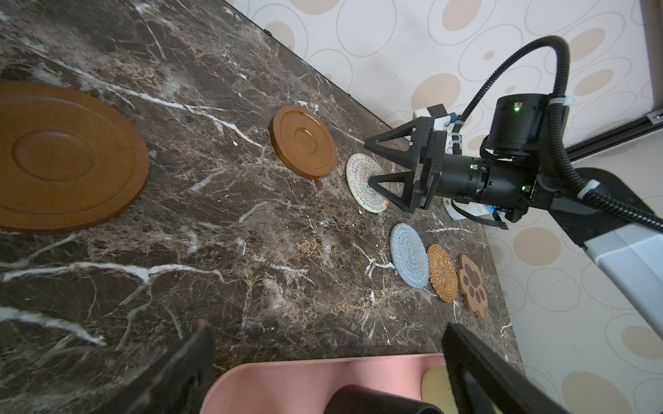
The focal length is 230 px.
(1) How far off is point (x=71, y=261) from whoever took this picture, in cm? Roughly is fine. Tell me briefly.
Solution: By my estimate, point (x=71, y=261) is 16cm from the camera.
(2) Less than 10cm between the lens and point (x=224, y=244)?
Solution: no
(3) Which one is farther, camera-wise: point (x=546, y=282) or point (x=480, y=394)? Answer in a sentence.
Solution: Of point (x=546, y=282) and point (x=480, y=394), the one sitting further away is point (x=546, y=282).
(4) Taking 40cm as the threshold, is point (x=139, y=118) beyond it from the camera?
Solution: no
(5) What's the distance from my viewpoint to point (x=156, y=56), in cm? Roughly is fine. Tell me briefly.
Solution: Point (x=156, y=56) lies at roughly 25cm from the camera.
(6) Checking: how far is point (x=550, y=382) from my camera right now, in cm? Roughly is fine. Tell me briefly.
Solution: Point (x=550, y=382) sits 57cm from the camera.
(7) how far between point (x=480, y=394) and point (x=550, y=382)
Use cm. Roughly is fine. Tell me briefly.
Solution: Straight-line distance, point (x=480, y=394) to point (x=550, y=382): 78cm.
